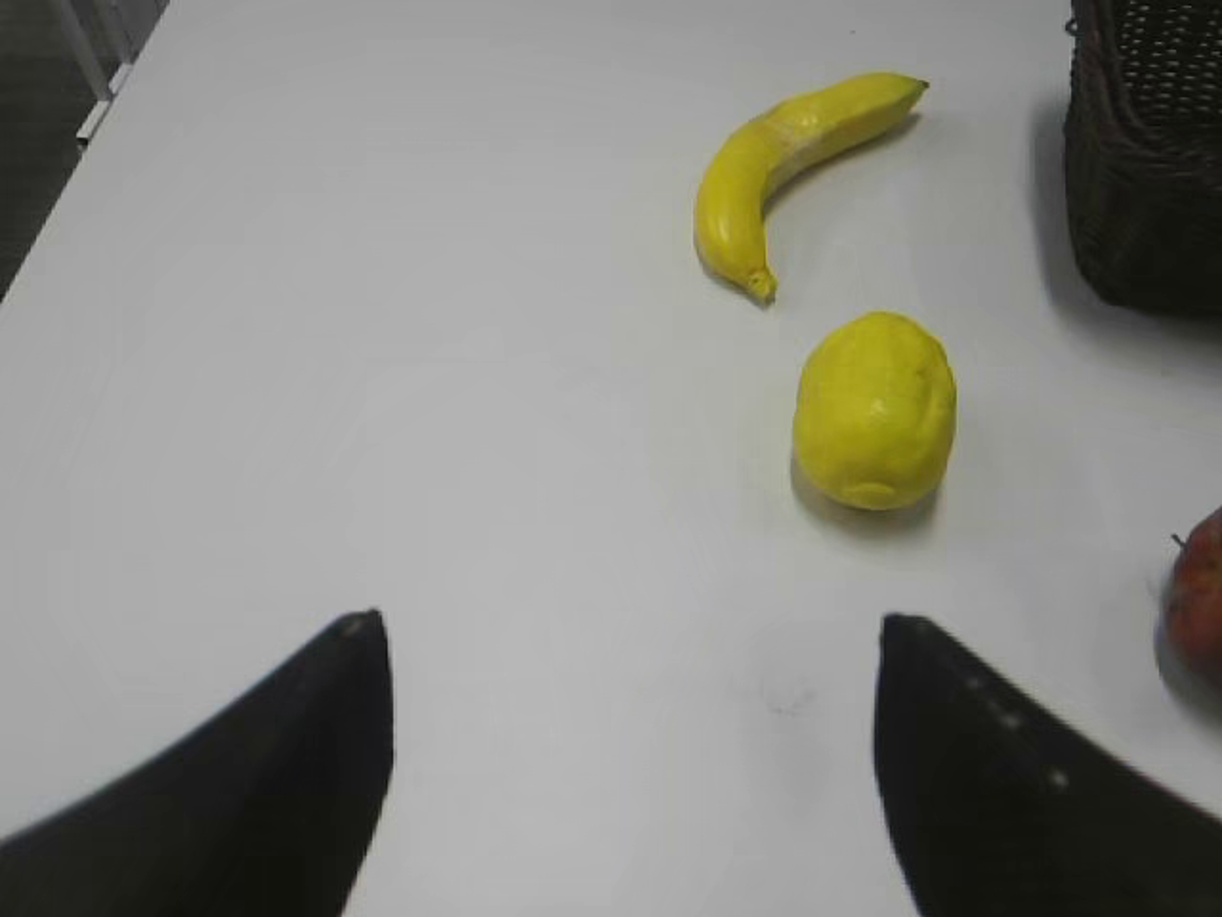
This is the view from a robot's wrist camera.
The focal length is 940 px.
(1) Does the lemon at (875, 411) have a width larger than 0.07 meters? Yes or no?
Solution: no
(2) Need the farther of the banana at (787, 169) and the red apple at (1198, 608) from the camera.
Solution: the banana
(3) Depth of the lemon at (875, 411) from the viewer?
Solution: about 0.333 meters
